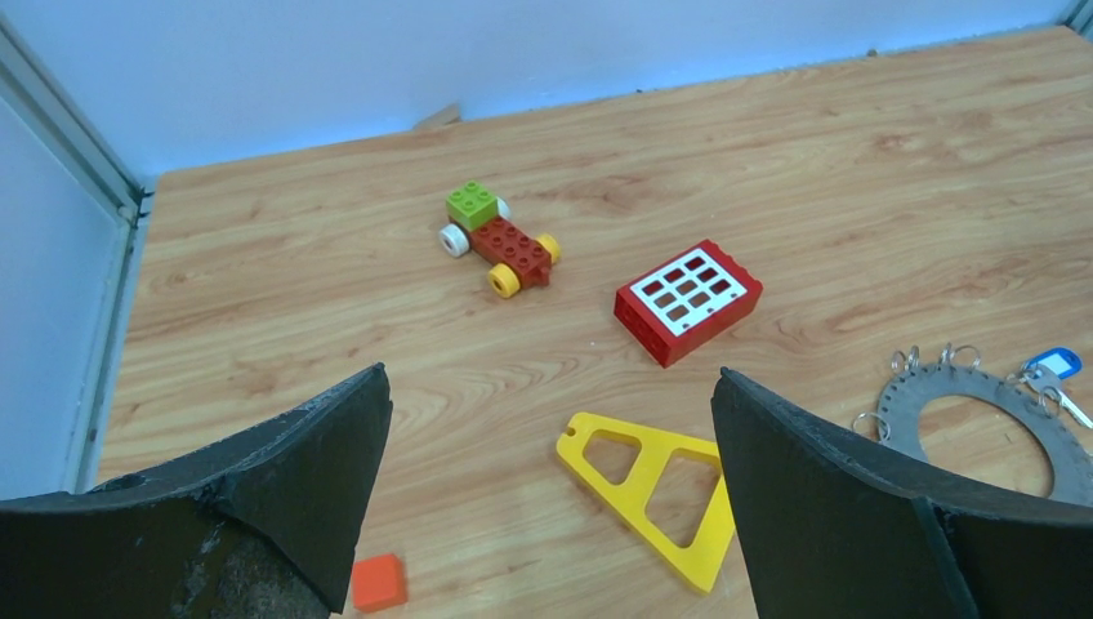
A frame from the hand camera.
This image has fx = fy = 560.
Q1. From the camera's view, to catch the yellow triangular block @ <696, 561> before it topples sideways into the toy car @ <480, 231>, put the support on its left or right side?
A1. Left

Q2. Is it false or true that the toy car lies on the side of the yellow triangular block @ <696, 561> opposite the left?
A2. False

